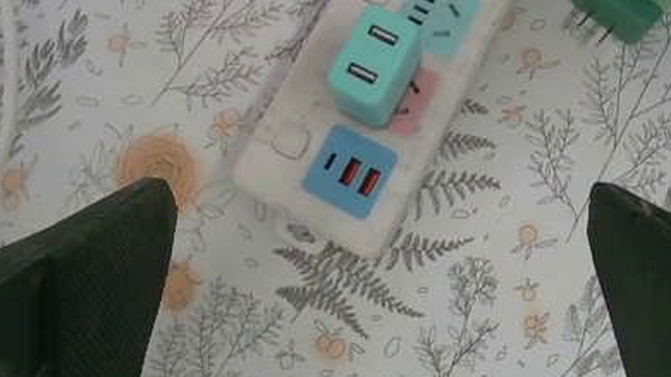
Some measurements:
Question: Swinging the camera to the left, is the green plug lost from view earlier or later than the middle of the current shot?
Answer: earlier

Question: Pushing it away from the image centre, which direction does the green plug go: right or left?
Answer: right

